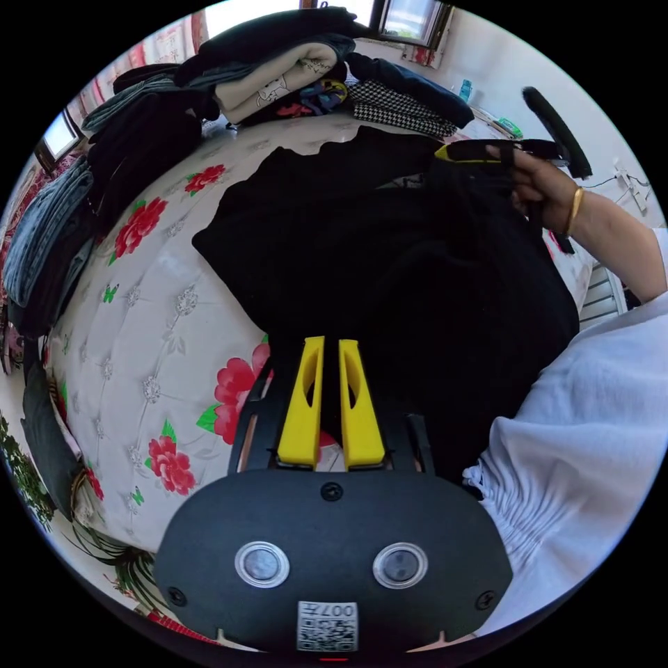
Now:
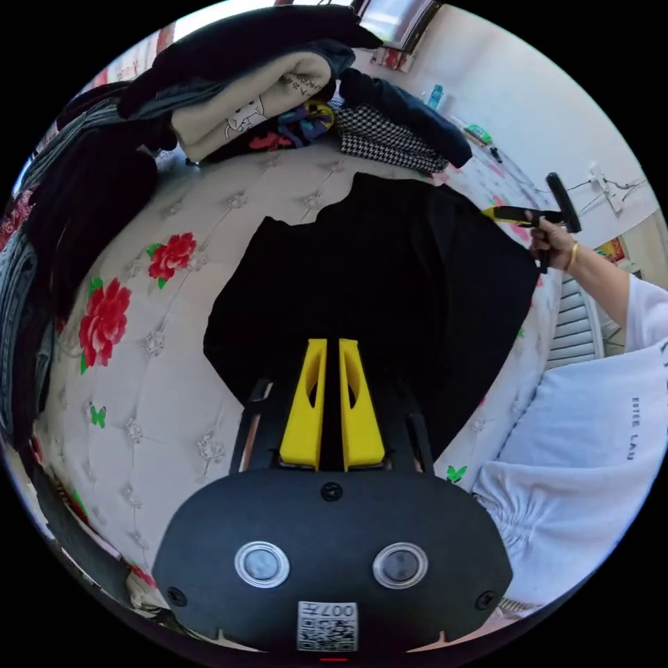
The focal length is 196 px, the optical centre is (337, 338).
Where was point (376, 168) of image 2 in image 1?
[384, 127]
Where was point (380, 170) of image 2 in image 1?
[387, 128]
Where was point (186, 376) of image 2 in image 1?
[190, 245]
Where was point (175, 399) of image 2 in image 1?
[175, 262]
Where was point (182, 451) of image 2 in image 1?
[163, 305]
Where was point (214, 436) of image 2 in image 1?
[192, 288]
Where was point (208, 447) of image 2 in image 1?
[184, 298]
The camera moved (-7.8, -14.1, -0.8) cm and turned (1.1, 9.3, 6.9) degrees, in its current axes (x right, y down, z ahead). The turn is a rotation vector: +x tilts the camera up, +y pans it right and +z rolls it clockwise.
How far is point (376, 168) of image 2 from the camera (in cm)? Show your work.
Same point in image 1: (384, 127)
Lens distortion: too large to triangulate
Estimated depth ≈ 31.6 cm
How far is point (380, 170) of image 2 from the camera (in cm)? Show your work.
Same point in image 1: (387, 128)
Lens distortion: too large to triangulate
Estimated depth ≈ 31.8 cm
